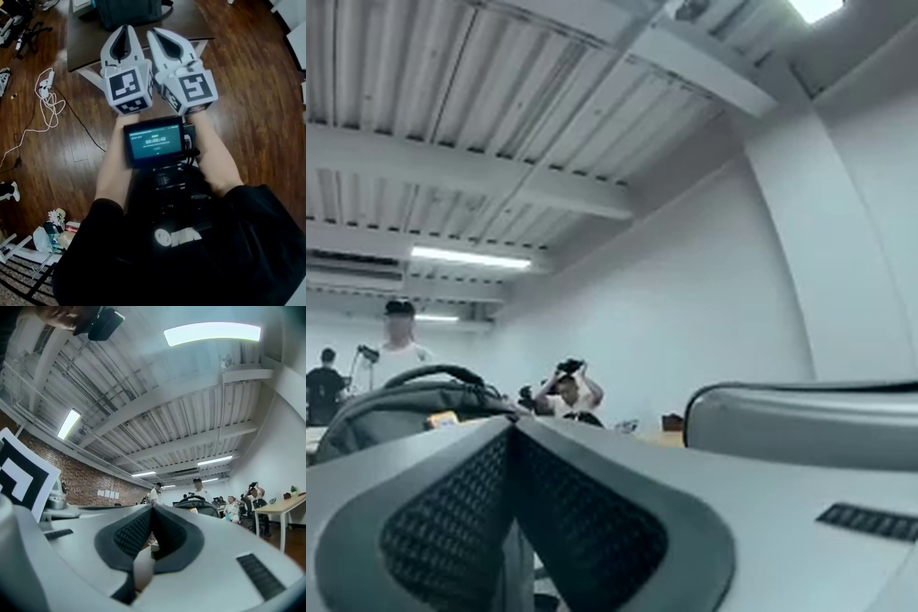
What's farther from the viewpoint: the surface at (619,21) or the surface at (450,115)?
[1] the surface at (450,115)
[2] the surface at (619,21)
[1] the surface at (450,115)
For the surface at (725,158) and the bag near (380,421), which is farther from the camera?
[1] the surface at (725,158)
[2] the bag near (380,421)
[1] the surface at (725,158)
What depth does the camera see the surface at (515,291) at?
[1] 4.56 metres
[2] 3.09 metres
[1] 4.56 metres
Taking 1 metre as the threshold, is the surface at (364,224) beyond it from the camera?
[1] Yes
[2] No
[1] Yes
